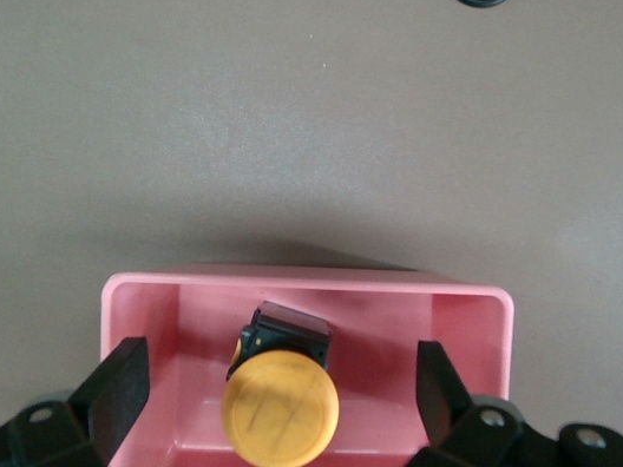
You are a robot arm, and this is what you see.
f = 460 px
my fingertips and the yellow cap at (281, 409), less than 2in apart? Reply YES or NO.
YES

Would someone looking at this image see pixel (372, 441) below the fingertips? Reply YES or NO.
YES

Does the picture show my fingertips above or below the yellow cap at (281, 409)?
above

